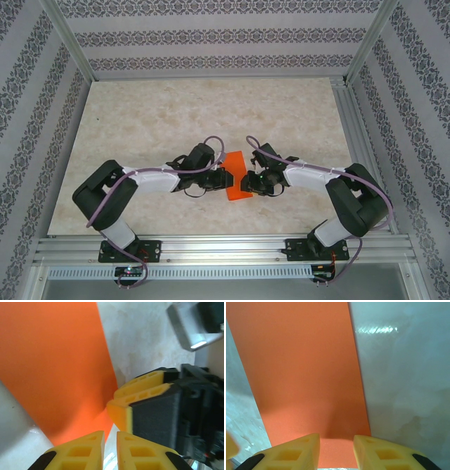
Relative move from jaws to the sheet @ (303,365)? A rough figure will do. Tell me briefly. Approximately 2 cm to the left, 5 cm up and 1 cm forward.
